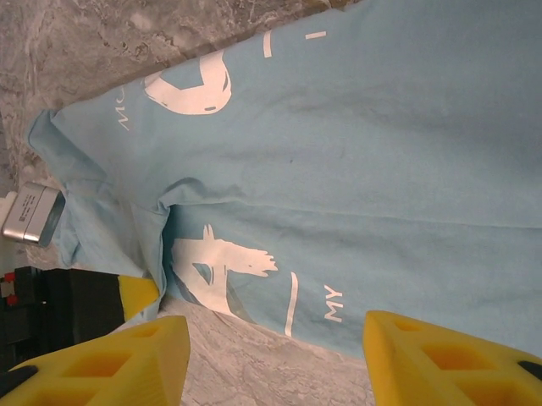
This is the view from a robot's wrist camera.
Is it point <220, 70> or point <389, 96> that's closer to the camera? point <389, 96>
Say the depth of point <226, 154>. 10.1 inches
At what distance from the camera does point <490, 122> appear? 6.0 inches
Tell me the distance from the viewpoint to point <331, 310>. 8.7 inches
How much farther away does point <84, 109> sit than point <246, 317>? 3.6 inches
